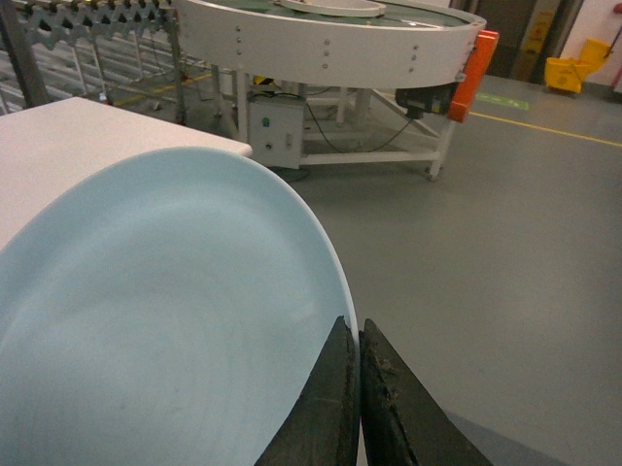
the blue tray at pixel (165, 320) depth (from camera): 0.143 m
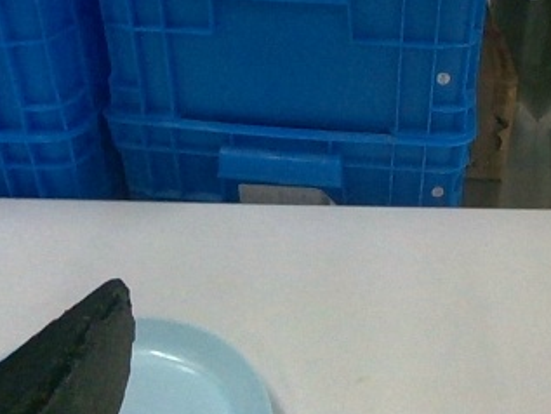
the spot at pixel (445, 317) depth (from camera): 0.464 m
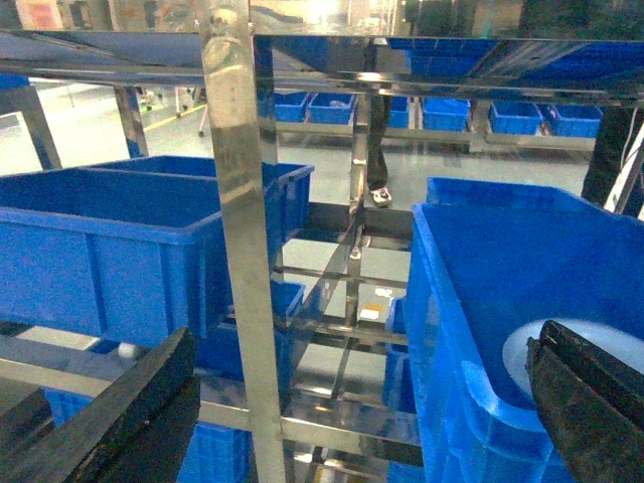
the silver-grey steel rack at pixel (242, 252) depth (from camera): 0.343 m
